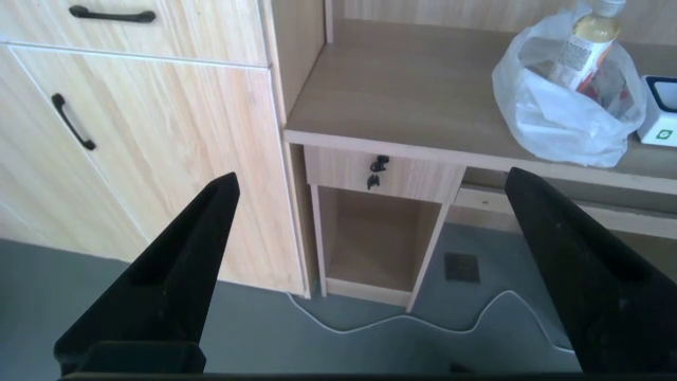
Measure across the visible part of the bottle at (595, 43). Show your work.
Real size ≈ 6.4 cm
Endpoints: (572, 33), (608, 50)
Size in the image = √((608 − 572)² + (50 − 33)²) = 40 px
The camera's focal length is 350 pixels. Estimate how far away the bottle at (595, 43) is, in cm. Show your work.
Distance = focal length × real size ÷ size in the image = 350 × 6.4 ÷ 40 = 56.0 cm
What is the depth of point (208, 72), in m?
0.520
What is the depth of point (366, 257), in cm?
103.9
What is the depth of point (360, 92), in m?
0.646
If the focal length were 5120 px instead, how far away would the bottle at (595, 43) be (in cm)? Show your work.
Distance = focal length × real size ÷ size in the image = 5120 × 6.4 ÷ 40 = 819.2 cm
